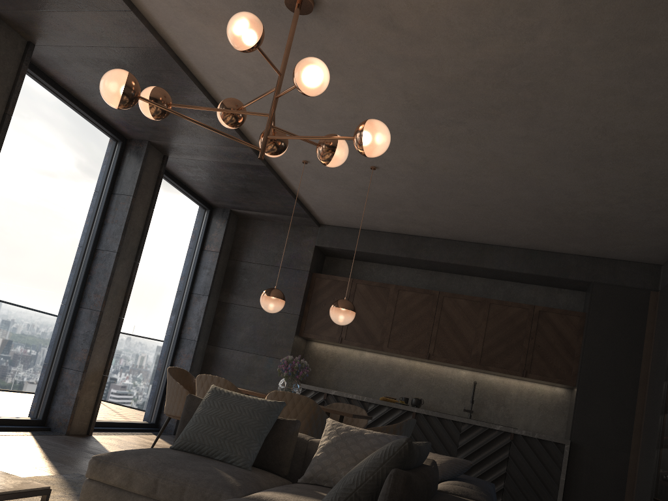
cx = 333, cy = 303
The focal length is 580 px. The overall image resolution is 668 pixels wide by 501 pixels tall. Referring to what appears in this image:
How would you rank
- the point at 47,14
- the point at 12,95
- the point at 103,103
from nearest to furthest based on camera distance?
the point at 47,14, the point at 12,95, the point at 103,103

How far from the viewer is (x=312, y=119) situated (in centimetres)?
477

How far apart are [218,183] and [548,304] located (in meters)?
4.25

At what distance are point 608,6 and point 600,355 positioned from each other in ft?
14.2

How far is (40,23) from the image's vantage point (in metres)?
4.12

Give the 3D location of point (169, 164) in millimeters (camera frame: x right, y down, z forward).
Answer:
(-1841, -1555, 6463)

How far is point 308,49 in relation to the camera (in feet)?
12.5

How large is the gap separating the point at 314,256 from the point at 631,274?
3.80 m

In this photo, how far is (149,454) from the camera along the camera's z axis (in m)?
3.02

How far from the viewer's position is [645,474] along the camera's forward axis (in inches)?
222

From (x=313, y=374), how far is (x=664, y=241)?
4.38m

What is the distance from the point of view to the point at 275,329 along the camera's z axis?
24.6 ft

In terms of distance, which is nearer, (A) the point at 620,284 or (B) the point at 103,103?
(B) the point at 103,103

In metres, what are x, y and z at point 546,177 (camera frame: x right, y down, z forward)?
(1.82, -1.07, 4.92)

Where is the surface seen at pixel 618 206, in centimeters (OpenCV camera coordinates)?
(256, -87, 517)

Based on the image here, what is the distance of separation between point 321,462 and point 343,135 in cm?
290

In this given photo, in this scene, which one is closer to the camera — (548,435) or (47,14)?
(47,14)

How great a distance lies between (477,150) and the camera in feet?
15.4

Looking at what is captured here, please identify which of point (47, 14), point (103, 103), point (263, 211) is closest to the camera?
point (47, 14)

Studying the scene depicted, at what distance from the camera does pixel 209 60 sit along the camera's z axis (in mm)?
4215

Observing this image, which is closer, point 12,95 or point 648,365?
point 12,95

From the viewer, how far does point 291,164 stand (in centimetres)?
582

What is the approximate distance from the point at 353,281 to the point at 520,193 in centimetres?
270
